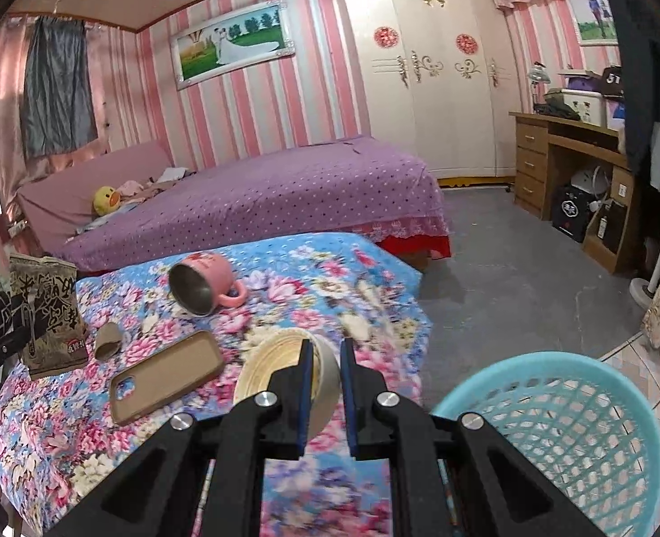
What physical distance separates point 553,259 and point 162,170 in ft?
11.342

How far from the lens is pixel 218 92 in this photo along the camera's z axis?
2337 millimetres

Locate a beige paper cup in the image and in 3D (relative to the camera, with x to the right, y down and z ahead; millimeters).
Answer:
[274,360], at (-29, 49, 138)

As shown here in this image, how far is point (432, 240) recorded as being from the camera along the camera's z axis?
1019 millimetres

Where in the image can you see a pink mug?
(203, 282)

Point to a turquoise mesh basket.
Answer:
(543, 360)

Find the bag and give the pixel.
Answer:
(48, 312)

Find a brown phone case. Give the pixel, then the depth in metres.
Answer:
(167, 376), 0.242 metres

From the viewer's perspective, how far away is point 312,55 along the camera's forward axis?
2199 millimetres

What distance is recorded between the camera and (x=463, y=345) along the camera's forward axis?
32.08 inches

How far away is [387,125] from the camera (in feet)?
6.710

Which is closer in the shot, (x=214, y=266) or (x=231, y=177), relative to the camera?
(x=214, y=266)

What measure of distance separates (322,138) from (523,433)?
290.5cm

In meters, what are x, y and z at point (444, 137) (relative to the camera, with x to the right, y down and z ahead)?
(1.005, -1.146, 2.080)

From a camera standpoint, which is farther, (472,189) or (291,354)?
(472,189)

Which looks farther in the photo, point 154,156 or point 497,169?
point 154,156

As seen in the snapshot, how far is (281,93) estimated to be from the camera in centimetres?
240.3

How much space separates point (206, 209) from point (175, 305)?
2.477 ft

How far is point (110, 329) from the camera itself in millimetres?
302

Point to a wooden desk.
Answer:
(566, 159)

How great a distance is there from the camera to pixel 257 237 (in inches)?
40.50

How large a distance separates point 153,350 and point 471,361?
32.98 inches

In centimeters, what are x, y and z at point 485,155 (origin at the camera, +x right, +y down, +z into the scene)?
(145.4, -106.0, 212.7)
